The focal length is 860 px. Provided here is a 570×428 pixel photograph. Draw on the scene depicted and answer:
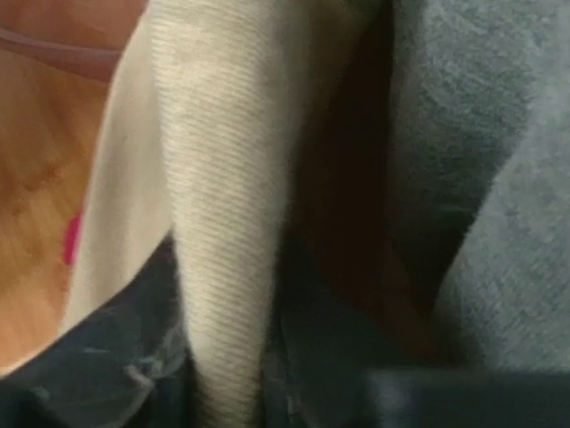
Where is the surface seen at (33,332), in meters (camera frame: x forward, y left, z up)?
(0.556, 0.164, -0.076)

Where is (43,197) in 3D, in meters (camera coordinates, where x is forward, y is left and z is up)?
(0.607, 0.174, 0.012)

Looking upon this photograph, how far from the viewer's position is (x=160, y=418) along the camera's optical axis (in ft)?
0.25

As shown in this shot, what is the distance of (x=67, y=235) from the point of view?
58.0 cm

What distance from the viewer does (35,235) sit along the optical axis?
1.946 feet

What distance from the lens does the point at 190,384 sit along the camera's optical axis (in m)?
0.10

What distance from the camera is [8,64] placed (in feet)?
2.21

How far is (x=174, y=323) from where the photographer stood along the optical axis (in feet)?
0.32

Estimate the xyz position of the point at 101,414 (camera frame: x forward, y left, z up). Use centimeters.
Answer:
(6.8, 1.5, -1.6)

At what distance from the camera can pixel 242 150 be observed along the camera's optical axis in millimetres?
99

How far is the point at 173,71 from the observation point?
0.329ft

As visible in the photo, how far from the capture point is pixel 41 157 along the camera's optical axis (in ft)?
2.05
